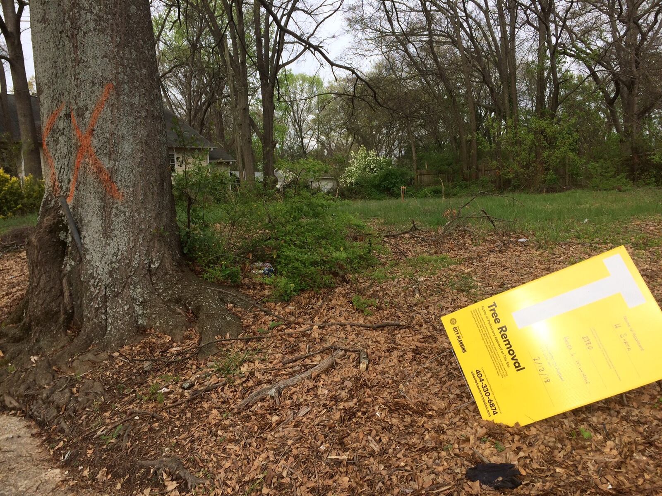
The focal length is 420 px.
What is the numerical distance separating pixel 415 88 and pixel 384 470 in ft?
95.1

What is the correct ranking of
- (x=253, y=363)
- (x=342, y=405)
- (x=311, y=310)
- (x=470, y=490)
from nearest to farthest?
1. (x=470, y=490)
2. (x=342, y=405)
3. (x=253, y=363)
4. (x=311, y=310)

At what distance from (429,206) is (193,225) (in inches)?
309

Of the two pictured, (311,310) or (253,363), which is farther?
(311,310)

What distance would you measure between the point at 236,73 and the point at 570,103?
1643 cm

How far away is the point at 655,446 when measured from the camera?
2.28 metres

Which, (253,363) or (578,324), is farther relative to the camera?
(253,363)

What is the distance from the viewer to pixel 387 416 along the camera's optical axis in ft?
9.25

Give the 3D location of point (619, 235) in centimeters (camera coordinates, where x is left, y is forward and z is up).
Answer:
(-500, 727, 21)

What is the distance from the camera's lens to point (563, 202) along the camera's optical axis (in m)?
12.6

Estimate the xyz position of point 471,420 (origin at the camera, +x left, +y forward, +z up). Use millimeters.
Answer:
(-900, 2689, -1107)

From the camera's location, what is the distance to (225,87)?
28188 mm

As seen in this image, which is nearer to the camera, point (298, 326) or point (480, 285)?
point (298, 326)

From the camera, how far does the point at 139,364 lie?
3.70 m

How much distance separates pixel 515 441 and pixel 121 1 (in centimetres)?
489

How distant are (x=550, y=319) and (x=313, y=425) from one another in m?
1.66

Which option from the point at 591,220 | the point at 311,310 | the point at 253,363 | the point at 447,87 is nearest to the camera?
the point at 253,363

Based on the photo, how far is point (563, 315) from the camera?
8.00 feet

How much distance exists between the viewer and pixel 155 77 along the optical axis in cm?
431

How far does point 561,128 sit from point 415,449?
19.6m

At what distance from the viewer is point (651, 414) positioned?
2529 millimetres

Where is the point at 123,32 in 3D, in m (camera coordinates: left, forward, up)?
(1.97, 3.99, 2.05)

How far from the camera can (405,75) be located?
27.5m
